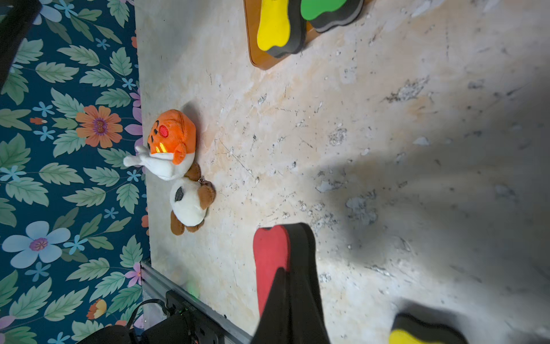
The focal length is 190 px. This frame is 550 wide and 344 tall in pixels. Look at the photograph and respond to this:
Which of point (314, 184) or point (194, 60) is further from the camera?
point (194, 60)

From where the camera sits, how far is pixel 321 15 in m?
0.13

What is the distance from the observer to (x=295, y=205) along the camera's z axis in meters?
0.18

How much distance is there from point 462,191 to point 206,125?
11.41 inches

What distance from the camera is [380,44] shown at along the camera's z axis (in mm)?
134

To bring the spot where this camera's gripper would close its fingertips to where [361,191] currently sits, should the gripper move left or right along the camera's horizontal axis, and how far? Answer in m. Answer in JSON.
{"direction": "right", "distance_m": 0.058}

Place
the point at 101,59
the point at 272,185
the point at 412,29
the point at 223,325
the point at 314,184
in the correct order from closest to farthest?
the point at 412,29 < the point at 314,184 < the point at 272,185 < the point at 223,325 < the point at 101,59

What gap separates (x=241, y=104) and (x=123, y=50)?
1.964 ft

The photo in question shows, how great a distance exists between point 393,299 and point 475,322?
4.0cm

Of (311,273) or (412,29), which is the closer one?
(311,273)

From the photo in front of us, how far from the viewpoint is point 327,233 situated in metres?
0.16

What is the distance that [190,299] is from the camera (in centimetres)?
34.1

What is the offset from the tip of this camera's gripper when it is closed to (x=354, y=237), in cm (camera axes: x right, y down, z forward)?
(5.4, 0.0, 5.4)

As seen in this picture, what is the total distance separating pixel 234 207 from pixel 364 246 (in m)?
0.16

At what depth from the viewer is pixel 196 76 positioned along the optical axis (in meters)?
0.30

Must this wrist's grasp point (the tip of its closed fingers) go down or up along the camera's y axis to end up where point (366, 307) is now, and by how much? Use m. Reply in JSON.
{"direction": "down", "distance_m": 0.048}

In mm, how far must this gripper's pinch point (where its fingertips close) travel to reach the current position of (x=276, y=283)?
17

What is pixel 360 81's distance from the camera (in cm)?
14.3

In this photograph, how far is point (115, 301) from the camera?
507 millimetres

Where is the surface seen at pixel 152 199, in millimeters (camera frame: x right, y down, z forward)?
(-319, 73, 466)

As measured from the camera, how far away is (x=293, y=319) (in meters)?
0.06

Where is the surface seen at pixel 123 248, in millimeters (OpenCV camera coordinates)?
(-442, 207, 528)

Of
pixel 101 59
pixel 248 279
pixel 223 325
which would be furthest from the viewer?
pixel 101 59

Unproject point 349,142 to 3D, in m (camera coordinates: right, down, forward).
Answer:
(0.051, -0.018, 0.150)

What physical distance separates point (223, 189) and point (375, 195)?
19.4 cm

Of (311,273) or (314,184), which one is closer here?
(311,273)

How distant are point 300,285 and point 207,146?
0.25m
